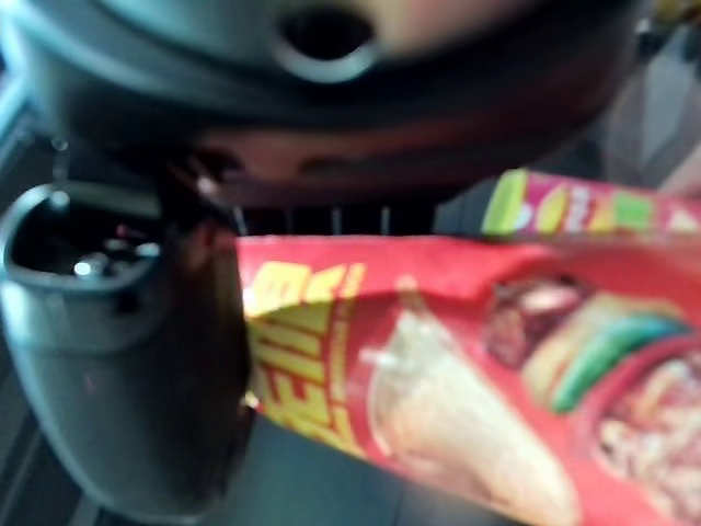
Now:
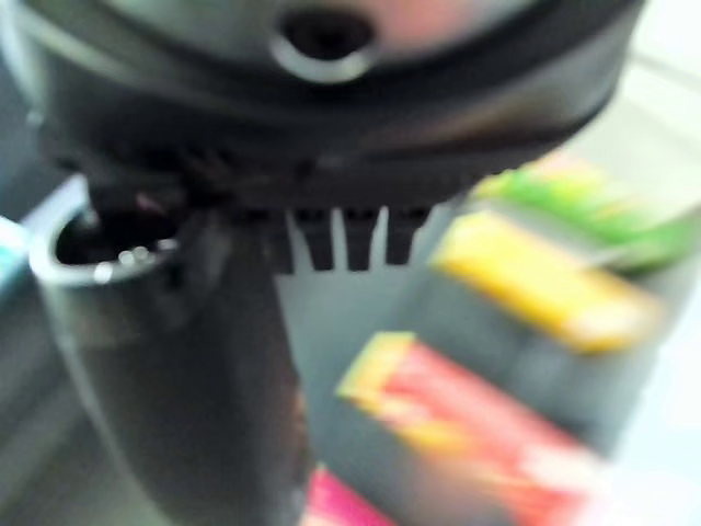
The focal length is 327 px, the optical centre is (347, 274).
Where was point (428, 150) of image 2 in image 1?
on the gripper
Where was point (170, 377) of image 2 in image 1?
on the gripper
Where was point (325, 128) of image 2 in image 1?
on the gripper
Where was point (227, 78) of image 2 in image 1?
on the gripper
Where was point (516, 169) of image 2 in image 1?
on the gripper
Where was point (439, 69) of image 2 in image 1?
on the gripper
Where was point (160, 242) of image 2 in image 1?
on the gripper
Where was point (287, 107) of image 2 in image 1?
on the gripper
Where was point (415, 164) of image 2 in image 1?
on the gripper
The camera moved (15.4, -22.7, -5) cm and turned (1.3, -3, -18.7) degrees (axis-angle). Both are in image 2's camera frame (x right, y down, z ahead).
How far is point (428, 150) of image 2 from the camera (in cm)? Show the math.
Same point in image 1: it moves with the camera, so can't triangulate
Estimated depth ~ 5.5 cm
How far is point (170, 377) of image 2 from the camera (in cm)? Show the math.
Same point in image 1: it moves with the camera, so can't triangulate
Estimated depth ~ 7.1 cm
